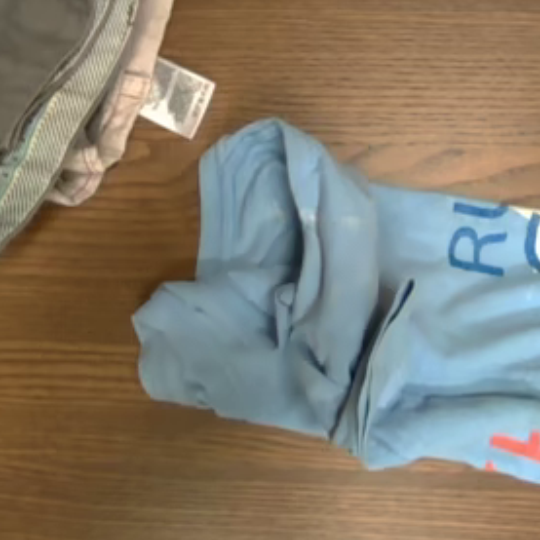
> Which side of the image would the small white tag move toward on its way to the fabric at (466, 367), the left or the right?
Right.
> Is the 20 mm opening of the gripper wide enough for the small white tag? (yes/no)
No.
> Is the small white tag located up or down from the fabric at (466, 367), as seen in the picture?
Up.
